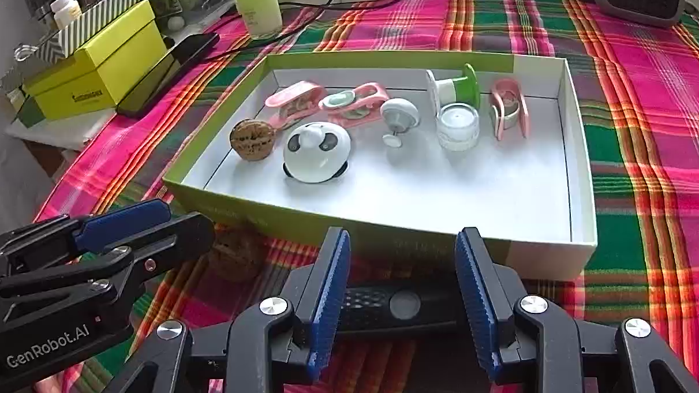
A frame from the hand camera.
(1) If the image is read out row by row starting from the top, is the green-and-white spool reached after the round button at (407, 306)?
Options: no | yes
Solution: no
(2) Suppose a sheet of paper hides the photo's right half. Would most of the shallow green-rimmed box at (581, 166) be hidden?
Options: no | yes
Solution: yes
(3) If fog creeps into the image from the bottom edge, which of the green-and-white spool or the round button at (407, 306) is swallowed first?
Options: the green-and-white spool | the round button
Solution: the round button
